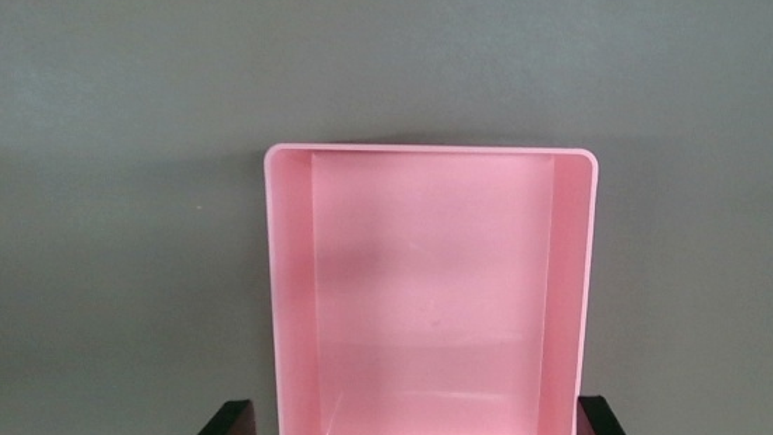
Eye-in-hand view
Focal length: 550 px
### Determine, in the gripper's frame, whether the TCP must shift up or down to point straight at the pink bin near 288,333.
down

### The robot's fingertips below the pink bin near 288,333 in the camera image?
yes

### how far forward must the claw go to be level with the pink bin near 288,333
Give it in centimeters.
27.6 cm

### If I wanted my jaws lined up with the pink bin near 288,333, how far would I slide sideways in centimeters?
left 12.1 cm

